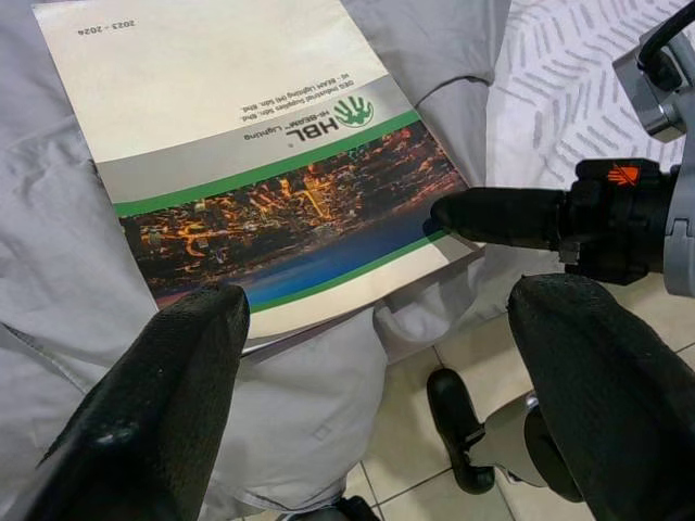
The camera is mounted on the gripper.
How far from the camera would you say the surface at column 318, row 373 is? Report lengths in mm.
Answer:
246 millimetres.
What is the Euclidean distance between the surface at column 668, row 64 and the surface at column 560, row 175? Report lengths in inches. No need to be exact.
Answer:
7 inches.
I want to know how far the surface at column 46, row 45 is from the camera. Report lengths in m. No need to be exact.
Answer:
0.31 metres.
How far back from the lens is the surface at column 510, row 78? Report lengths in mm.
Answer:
375 millimetres.
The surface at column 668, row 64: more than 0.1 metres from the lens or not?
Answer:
Yes.
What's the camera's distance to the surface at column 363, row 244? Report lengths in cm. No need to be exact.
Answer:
26 centimetres.
